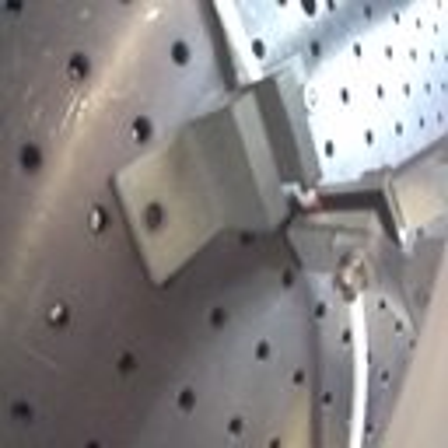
| depth of the grey bracket near [225, 169] | 107 mm |
| the grey bracket near [225, 169] tip-to-tip length | 58 mm |
